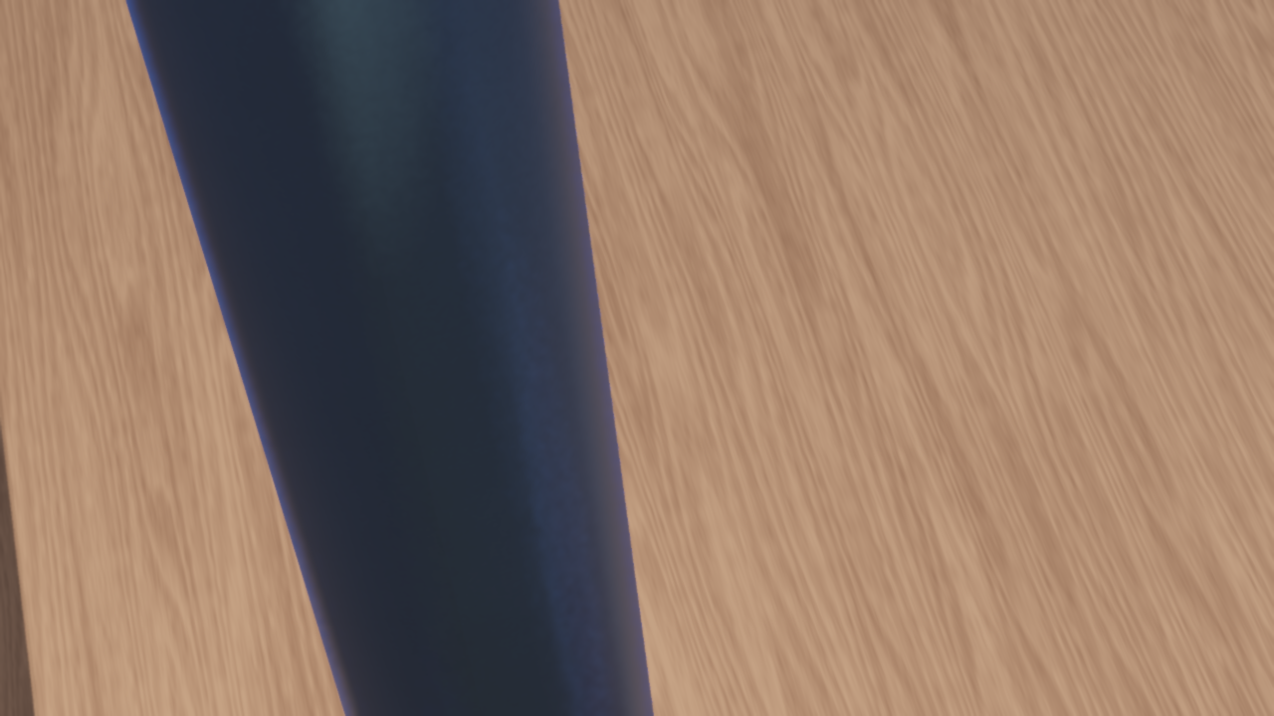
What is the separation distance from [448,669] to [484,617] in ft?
0.044

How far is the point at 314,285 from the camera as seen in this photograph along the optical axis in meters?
0.281

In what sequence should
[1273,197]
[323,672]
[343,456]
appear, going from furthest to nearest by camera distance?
1. [1273,197]
2. [323,672]
3. [343,456]

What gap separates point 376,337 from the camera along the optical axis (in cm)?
28.7

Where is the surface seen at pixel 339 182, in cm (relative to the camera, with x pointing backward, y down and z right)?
(-26.7, -1.9, -3.3)

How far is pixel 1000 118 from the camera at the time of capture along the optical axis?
2.956 feet

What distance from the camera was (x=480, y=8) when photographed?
0.848ft

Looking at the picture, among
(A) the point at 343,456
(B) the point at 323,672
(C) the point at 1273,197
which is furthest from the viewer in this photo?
(C) the point at 1273,197

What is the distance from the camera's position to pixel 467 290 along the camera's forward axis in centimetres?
28.4

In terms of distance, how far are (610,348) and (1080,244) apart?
172mm

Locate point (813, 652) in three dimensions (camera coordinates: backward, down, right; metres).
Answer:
(-0.783, 0.096, 0.057)

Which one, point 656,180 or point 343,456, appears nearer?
point 343,456

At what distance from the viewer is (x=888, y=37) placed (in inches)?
36.68

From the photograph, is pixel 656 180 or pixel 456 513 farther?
pixel 656 180

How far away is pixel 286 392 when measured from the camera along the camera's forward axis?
0.990 ft

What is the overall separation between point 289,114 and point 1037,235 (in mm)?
634

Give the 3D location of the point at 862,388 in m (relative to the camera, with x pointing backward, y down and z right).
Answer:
(-0.839, 0.011, 0.078)

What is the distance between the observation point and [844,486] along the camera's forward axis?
0.817 metres

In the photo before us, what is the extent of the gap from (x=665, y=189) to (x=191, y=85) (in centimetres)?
64.2

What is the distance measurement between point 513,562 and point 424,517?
17 millimetres

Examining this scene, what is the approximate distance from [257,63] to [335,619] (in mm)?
110

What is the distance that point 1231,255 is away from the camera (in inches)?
33.55

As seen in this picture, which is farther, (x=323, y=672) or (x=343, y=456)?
(x=323, y=672)
